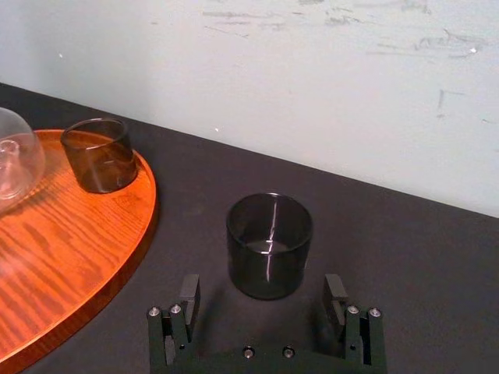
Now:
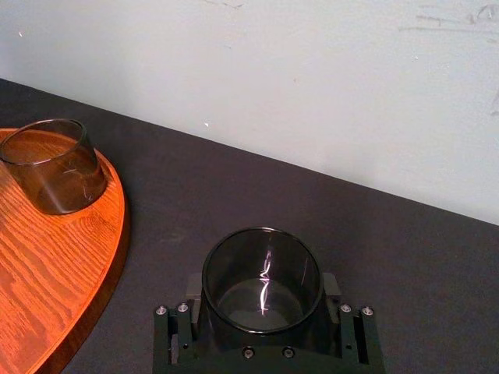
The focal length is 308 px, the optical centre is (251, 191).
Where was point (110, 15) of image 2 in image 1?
[142, 41]
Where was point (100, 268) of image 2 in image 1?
[138, 230]
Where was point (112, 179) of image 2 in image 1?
[143, 169]
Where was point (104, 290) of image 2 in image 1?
[143, 242]
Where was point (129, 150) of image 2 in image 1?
[153, 149]
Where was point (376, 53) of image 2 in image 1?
[351, 71]
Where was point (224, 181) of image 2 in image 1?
[232, 172]
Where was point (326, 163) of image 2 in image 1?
[315, 159]
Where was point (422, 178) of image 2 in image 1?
[391, 169]
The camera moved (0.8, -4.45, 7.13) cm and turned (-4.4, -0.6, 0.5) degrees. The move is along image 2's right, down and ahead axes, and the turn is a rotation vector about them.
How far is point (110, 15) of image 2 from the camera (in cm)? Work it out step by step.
Same point in image 1: (142, 41)
Lens distortion: small
Corrected for the turn = (142, 41) rotated by (4.4, 0.6, -0.5) degrees = (140, 12)
Disparity in x = 140 - 110 = 30 px
Pixels from centre = 140 - 251 = -111 px
Depth = (focal length * move right - pixels from centre * move ahead) / disparity = (308 * 0.8 - (-111) * 7.13) / 30 = (246.4 - (-791.43)) / 30 = 1037.83 / 30 = 34.6 cm
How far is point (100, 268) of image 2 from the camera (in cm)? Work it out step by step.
Same point in image 1: (138, 230)
Lens distortion: small
Corrected for the turn = (138, 230) rotated by (4.4, 0.6, -0.5) degrees = (143, 207)
Disparity in y = 207 - 268 = -61 px
Pixels from centre = 207 - 191 = 16 px
Depth = (focal length * move down - pixels from centre * move ahead) / disparity = (308 * (-4.45) - 16 * 7.13) / (-61) = (-1370.6 - 114.08) / (-61) = -1484.68 / (-61) = 24.3 cm
